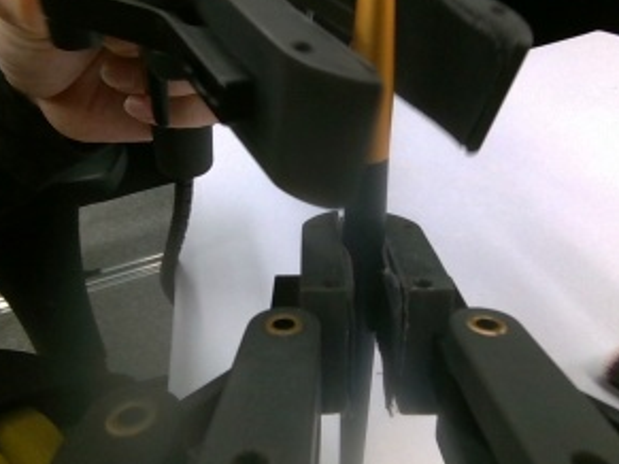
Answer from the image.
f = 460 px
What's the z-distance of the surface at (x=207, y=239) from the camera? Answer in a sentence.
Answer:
Along the camera's viewing axis, the surface at (x=207, y=239) is 14 inches out.
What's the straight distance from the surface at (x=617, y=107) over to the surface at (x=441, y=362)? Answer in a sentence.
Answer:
The 3D distance between the surface at (x=617, y=107) and the surface at (x=441, y=362) comes to 16 inches.
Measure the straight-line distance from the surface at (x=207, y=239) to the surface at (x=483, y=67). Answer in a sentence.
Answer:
A straight line from the surface at (x=207, y=239) to the surface at (x=483, y=67) would be 11 inches long.
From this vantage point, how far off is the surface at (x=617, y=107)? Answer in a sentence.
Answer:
The camera depth at the surface at (x=617, y=107) is 15 inches.
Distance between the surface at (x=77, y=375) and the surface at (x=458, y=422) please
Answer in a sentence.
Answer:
Taking depth into account, the surface at (x=77, y=375) and the surface at (x=458, y=422) are 14 inches apart.
